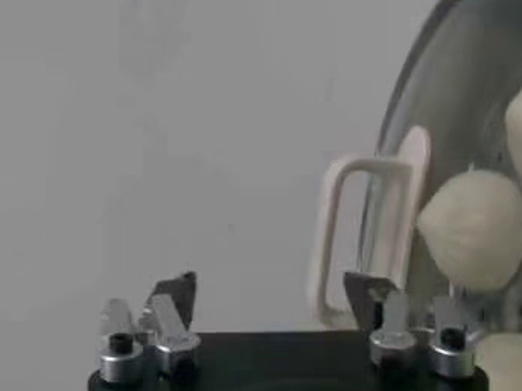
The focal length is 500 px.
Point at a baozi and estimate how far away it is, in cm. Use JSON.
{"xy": [472, 221], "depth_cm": 30.3}
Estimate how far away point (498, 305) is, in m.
0.313
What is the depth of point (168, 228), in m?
0.552
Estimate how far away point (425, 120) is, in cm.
34.1
